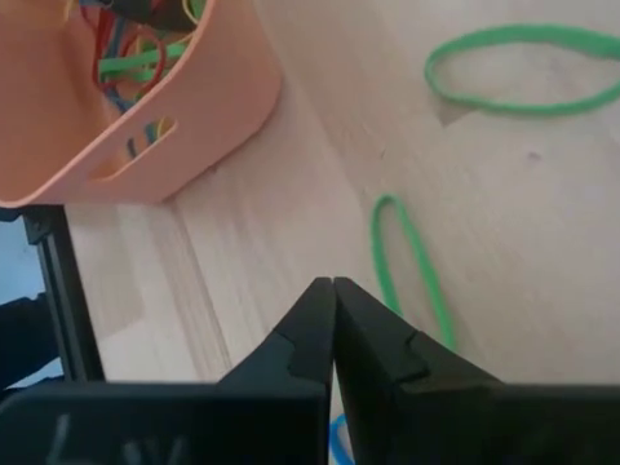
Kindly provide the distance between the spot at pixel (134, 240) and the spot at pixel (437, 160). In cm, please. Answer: 18
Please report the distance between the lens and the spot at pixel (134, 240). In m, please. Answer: 0.25
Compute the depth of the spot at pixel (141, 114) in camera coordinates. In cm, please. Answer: 15
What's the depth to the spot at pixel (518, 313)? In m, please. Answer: 0.16
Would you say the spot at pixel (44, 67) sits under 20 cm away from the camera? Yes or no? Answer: No.
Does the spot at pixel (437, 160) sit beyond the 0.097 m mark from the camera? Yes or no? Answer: Yes.
